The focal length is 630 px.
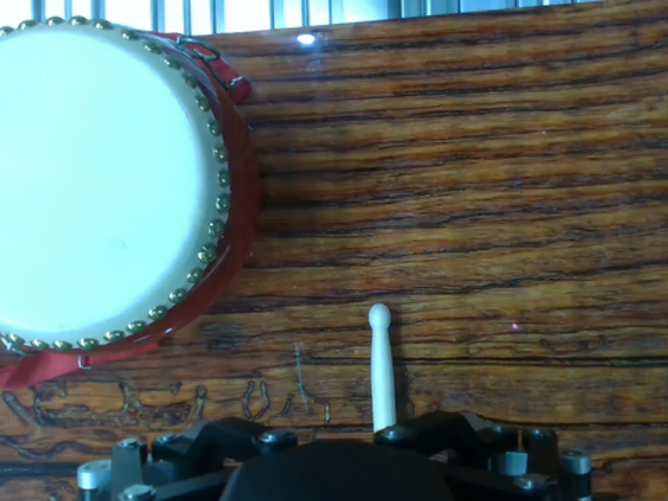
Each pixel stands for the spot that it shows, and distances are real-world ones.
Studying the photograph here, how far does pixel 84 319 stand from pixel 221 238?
0.08 metres

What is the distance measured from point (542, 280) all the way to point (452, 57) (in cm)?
16.4

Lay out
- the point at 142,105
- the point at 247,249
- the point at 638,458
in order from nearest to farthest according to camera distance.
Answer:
the point at 142,105, the point at 247,249, the point at 638,458

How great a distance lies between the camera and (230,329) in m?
0.43

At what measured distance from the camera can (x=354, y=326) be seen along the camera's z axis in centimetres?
43.0

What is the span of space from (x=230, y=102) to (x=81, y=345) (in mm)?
157

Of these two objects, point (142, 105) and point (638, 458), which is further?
point (638, 458)

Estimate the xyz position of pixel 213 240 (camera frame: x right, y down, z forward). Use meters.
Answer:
(-0.062, -0.005, 0.323)

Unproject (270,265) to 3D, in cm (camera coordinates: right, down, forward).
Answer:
(-4.3, 1.0, 43.1)

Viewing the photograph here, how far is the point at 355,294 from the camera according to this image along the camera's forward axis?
43.0 centimetres

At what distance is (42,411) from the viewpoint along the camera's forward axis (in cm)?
43.2

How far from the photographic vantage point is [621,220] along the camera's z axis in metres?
0.43

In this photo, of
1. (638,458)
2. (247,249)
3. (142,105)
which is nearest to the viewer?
(142,105)

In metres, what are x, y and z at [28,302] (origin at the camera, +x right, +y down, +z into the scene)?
(-0.151, 0.026, 0.316)

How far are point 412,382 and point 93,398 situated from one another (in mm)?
216

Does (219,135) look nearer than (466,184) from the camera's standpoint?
Yes

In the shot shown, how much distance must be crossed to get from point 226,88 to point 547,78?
21.8 cm

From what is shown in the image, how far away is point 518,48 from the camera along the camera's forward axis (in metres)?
0.43

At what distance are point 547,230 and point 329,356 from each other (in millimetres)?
173

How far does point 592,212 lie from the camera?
0.43 meters

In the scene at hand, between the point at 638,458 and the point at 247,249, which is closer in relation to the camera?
the point at 247,249

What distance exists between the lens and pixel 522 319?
0.43 metres

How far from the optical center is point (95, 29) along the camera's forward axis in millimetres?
317
